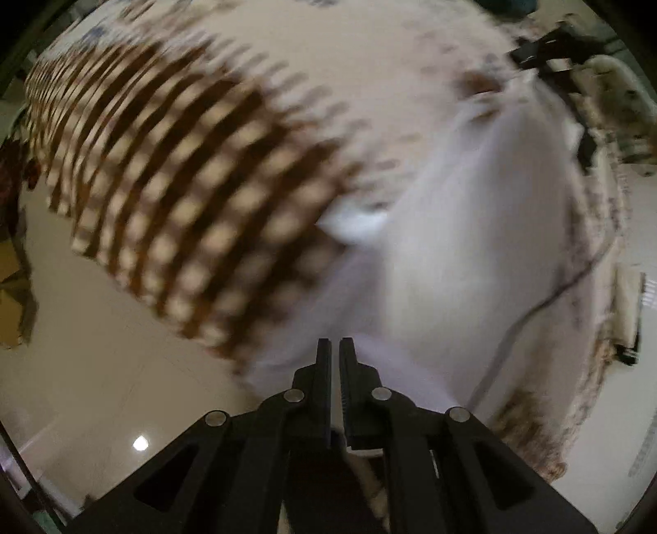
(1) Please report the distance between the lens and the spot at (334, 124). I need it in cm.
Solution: 14.2
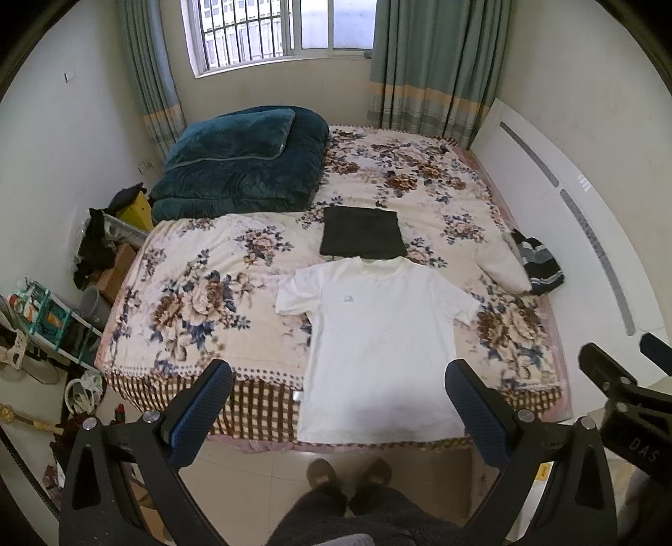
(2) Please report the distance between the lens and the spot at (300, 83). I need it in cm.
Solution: 129.8
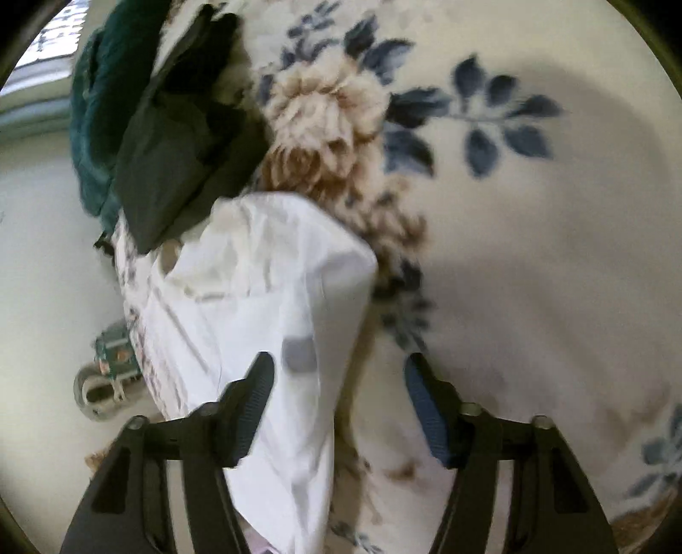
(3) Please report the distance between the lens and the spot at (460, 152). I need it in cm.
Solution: 7.8
